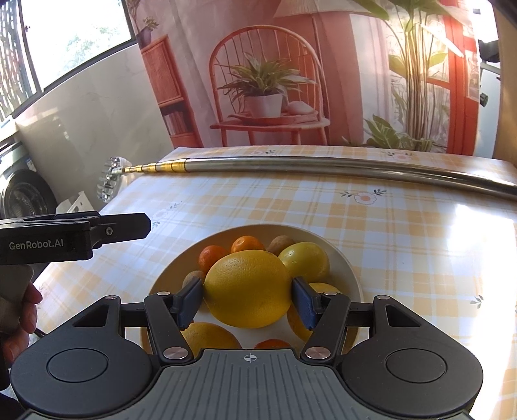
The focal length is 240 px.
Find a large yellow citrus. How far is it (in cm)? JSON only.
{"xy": [247, 287], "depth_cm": 11.6}
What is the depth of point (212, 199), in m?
0.390
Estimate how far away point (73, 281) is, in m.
0.310
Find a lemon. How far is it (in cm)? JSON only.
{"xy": [305, 260], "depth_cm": 19.4}
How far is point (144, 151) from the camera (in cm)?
128.0
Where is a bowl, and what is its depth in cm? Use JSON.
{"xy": [349, 275], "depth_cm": 19.2}
